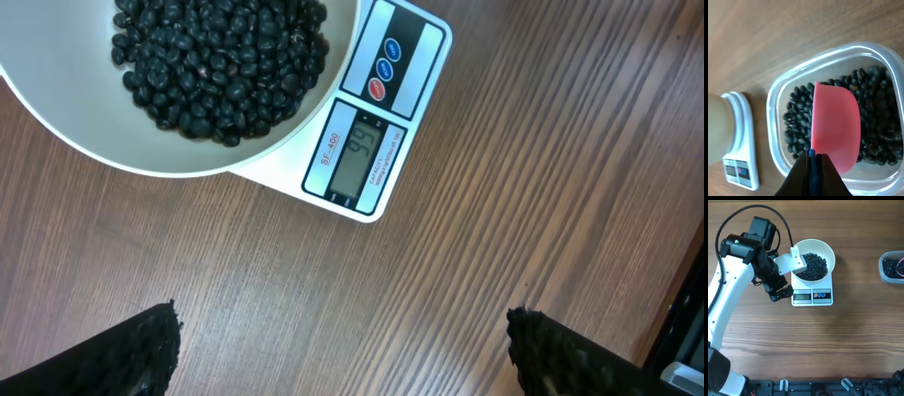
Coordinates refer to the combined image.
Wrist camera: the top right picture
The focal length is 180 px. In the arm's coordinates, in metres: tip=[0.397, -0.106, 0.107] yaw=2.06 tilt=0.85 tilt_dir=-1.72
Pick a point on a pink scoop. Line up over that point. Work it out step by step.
Pink scoop: at (832, 125)
Spot straight below the gripper: (847, 150)
Offset right in the picture: about -0.008 m
Offset up in the picture: about 0.017 m
Picture right, in the arm's axes = (cos(yaw), sin(yaw)) = (cos(2.06), sin(2.06)) = (-0.470, 0.883)
Picture up, in the arm's axes = (-sin(yaw), cos(yaw)) = (-0.883, -0.470)
Move = offset right * picture right + offset up * picture up = -0.008 * (-0.470, 0.883) + 0.017 * (-0.883, -0.470) = (-0.011, -0.015) m
New position = tip + move = (0.397, -0.106) + (-0.011, -0.015) = (0.386, -0.121) m
Distance to move = sqrt((-0.011)^2 + (-0.015)^2) = 0.019 m
Already lined up (within 0.02 m)? 0.019 < 0.02, so yes
